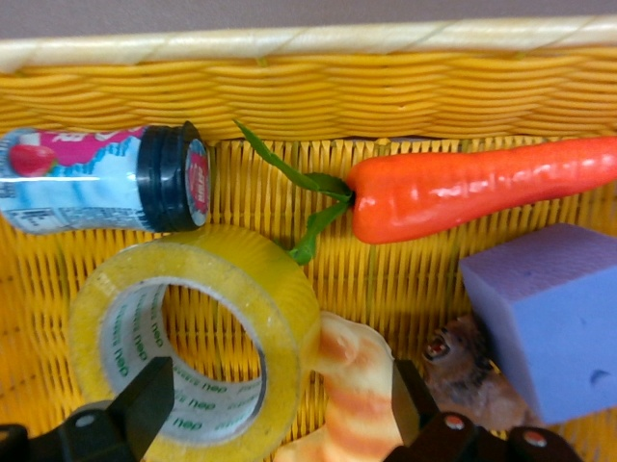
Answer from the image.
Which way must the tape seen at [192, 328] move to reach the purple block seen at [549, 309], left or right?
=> Right.
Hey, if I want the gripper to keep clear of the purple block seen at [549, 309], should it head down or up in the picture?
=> Down.
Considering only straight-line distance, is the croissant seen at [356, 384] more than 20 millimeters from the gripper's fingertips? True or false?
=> True.
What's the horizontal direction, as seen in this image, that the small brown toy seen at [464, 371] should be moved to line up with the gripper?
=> Left.
